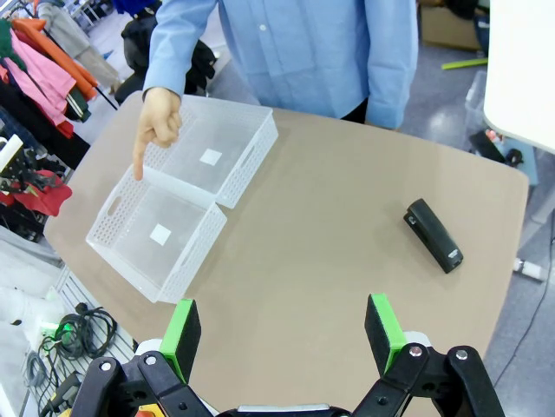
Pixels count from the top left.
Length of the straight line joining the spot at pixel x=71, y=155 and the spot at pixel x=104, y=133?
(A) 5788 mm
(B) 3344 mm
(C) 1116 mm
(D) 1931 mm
C

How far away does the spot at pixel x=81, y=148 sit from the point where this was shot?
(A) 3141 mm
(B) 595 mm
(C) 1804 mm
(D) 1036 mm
C

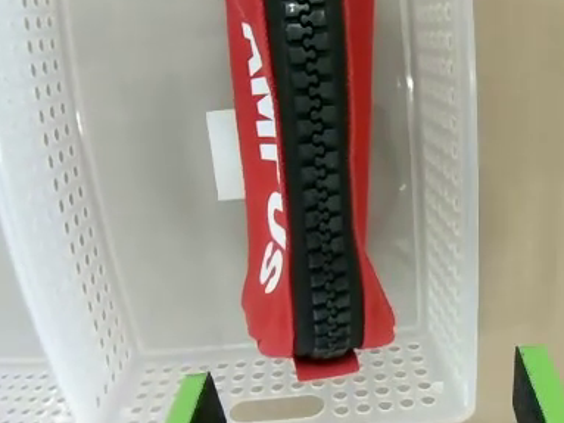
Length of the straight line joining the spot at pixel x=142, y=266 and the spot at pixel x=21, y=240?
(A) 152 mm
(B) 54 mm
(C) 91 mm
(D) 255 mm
C

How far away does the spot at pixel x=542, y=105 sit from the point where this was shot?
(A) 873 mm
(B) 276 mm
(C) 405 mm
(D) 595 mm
B

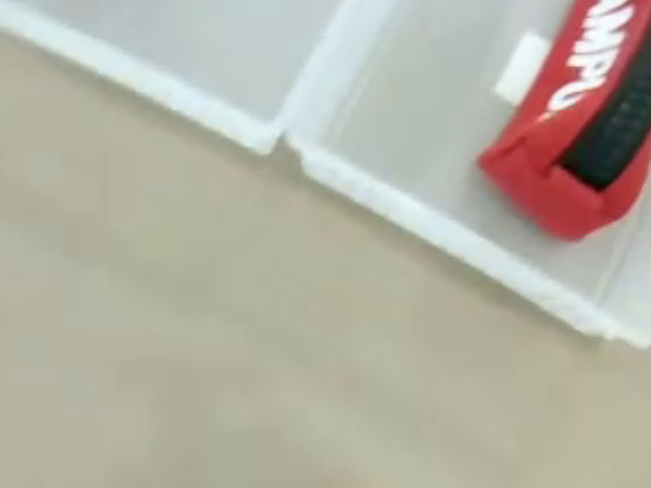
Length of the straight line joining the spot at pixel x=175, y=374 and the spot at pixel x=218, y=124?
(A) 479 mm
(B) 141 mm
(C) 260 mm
B

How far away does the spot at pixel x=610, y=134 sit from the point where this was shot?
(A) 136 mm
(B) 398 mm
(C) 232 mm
B

